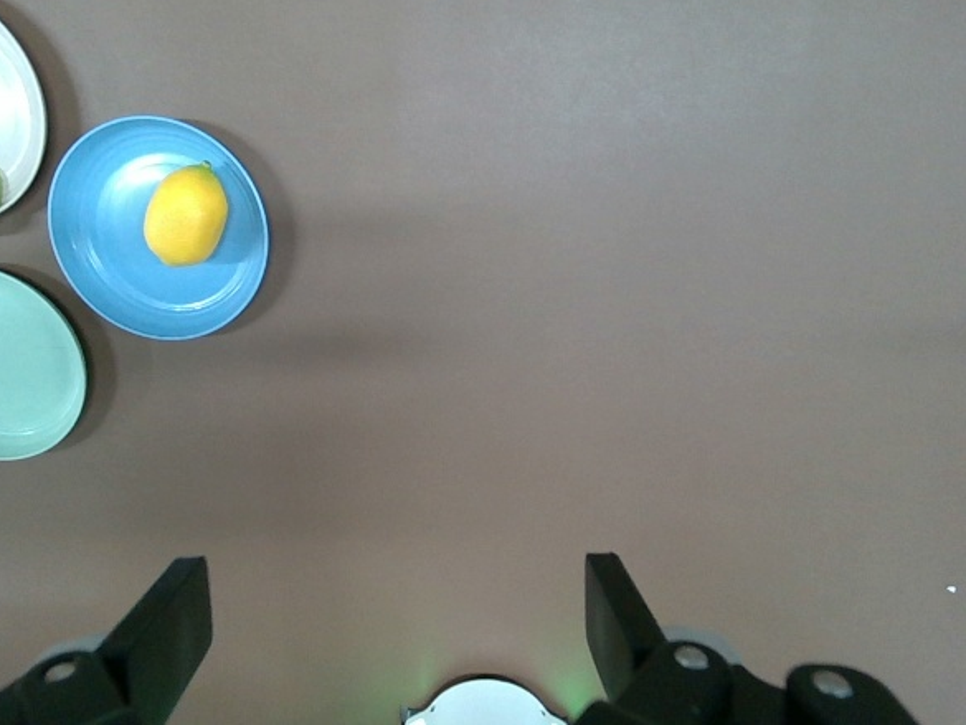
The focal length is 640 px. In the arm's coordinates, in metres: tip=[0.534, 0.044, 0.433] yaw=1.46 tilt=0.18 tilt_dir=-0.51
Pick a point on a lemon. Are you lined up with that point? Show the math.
Lemon: at (185, 213)
Where the gripper would land: (458, 263)
Error right in the image ≈ -0.218 m
Error up in the image ≈ 0.052 m
Image right, in the arm's axes = (cos(yaw), sin(yaw)) = (cos(1.46), sin(1.46)) = (0.111, 0.994)
Image up, in the arm's axes = (-sin(yaw), cos(yaw)) = (-0.994, 0.111)
Move = error right · image right + error up · image up = -0.218 · (0.111, 0.994) + 0.052 · (-0.994, 0.111) = (-0.076, -0.211) m
Target = tip + move = (0.534, 0.044) + (-0.076, -0.211) = (0.458, -0.167) m
Distance to move = √((-0.076)² + (-0.211)²) = 0.224 m
Lined up (within 0.02 m)? 0.224 ≥ 0.02, so no
